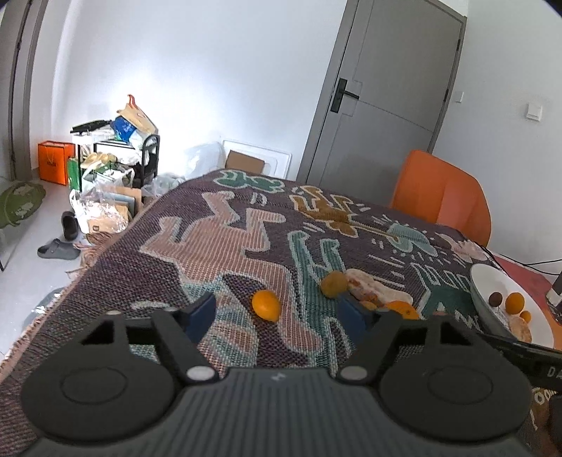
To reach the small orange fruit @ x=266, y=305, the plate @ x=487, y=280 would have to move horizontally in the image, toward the left.
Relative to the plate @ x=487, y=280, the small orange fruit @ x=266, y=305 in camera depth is closer.
